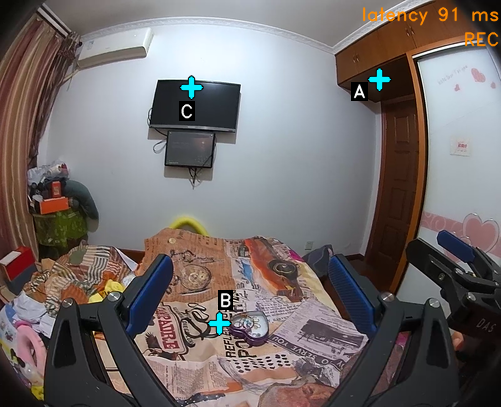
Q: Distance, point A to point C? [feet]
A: Approx. 5.8 feet.
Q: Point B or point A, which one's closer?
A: Point B.
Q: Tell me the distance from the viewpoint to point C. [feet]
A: Approx. 4.4 feet.
